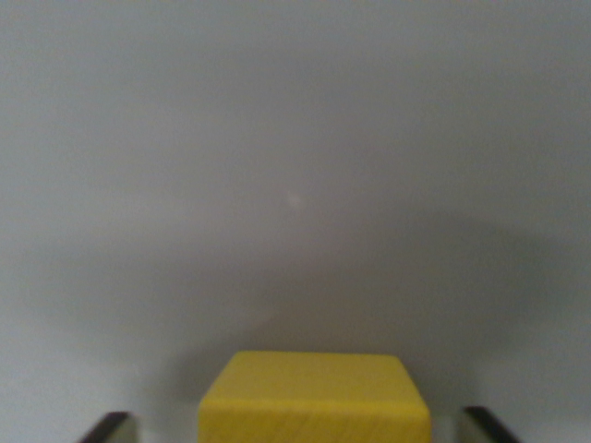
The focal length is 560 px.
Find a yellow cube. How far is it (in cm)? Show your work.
Position in the image: (270, 397)
Edges: (204, 397), (420, 397)
Span in pixels = 420 - 204 = 216 px
Actual span ≈ 4.3 cm
Distance = focal length * actual span / span in pixels = 560 * 4.3 / 216 = 11.1 cm
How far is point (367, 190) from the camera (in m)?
0.152
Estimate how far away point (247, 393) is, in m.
0.112
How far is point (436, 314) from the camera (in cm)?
15.1
